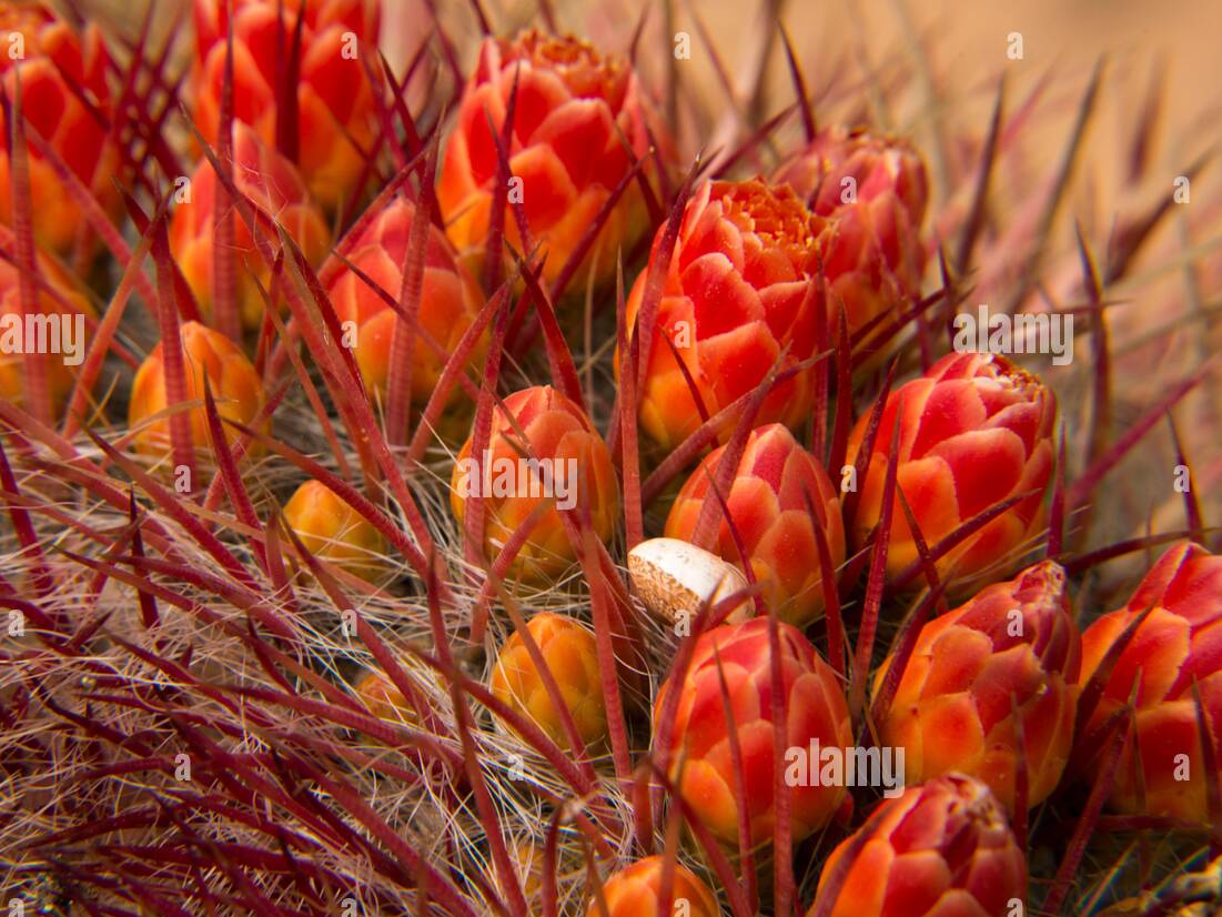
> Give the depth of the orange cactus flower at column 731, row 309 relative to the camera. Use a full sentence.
The camera sees the orange cactus flower at column 731, row 309 at a depth of 6.3 inches.
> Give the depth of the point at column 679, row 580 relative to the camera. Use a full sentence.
The camera sees the point at column 679, row 580 at a depth of 5.9 inches.
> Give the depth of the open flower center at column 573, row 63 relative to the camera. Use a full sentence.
The camera sees the open flower center at column 573, row 63 at a depth of 6.9 inches.
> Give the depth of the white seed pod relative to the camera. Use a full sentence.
The camera sees the white seed pod at a depth of 5.9 inches.
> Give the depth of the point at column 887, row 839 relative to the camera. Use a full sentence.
The camera sees the point at column 887, row 839 at a depth of 5.5 inches.
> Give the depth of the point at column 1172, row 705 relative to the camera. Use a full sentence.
The camera sees the point at column 1172, row 705 at a depth of 6.1 inches.
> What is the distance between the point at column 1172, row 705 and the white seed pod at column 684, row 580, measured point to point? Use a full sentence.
The point at column 1172, row 705 and the white seed pod at column 684, row 580 are 1.9 inches apart.
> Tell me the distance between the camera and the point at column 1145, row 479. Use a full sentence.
The range from the camera to the point at column 1145, row 479 is 8.2 inches.
